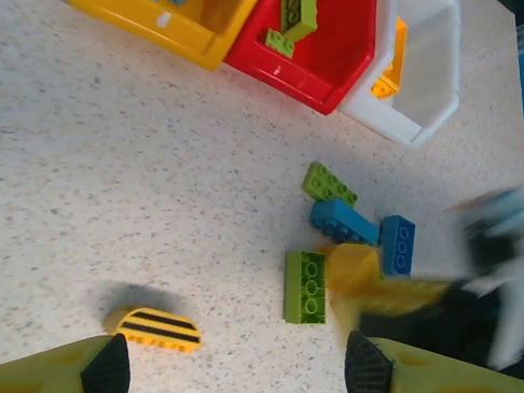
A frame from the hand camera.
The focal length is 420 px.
What would it take, sideways and vertically, for the arm to point at the yellow bin at (201, 27)?

left 1.2 inches; up 1.9 inches

From the tips of the fingers, how far forward along the approach axis is the blue brick at (332, 215)?

10.8 inches

How far ahead of the fingertips is the yellow bin at (201, 27), measured along the gripper's pointing direction?

10.9 inches

how far forward along the approach axis is the green brick at (305, 293) relative to the finger tips

8.9 inches

Would the gripper have to move left or right to meet the blue brick at (332, 215)?

right

teleop check: sideways distance from claw to the green brick at (305, 293)?

right 2.3 inches

